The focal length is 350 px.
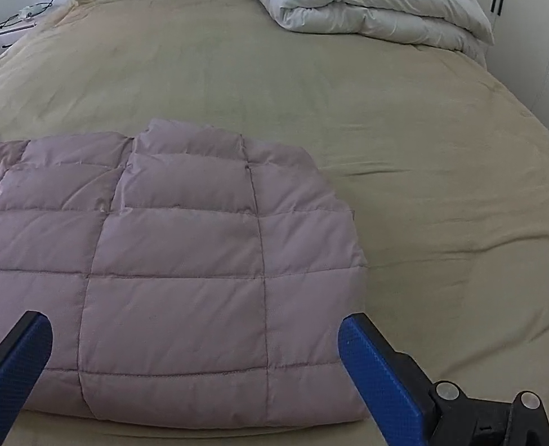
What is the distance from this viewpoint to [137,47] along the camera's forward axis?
30.15 inches

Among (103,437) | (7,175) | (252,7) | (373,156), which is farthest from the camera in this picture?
(252,7)

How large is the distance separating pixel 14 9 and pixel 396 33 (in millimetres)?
2037

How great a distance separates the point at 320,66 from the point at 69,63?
0.607 metres

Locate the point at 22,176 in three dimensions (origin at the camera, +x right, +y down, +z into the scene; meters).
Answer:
(-0.259, -0.049, 0.292)

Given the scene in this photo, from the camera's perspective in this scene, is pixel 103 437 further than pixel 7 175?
No

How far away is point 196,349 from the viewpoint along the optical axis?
22.2 centimetres

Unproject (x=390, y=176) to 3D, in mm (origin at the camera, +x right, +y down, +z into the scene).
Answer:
(172, -66, 489)

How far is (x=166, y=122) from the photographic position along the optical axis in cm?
36.5

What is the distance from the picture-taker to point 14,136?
0.455 meters

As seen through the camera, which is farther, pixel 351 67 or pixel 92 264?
pixel 351 67

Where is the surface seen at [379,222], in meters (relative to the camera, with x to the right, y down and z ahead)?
(0.131, 0.000, 0.419)

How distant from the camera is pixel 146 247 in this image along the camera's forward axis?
0.254 meters

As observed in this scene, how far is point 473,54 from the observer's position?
3.479 feet

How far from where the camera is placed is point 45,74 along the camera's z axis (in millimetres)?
631

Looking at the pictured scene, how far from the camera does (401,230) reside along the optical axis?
1.368 ft

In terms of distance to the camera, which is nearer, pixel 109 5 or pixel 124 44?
pixel 124 44

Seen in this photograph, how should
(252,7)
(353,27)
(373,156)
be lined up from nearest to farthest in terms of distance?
(373,156)
(353,27)
(252,7)

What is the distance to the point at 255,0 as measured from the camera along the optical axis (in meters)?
1.236

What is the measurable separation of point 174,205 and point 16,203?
159 millimetres

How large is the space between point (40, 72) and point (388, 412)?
900 mm

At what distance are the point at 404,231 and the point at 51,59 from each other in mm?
897

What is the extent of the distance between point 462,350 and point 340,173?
28.0cm
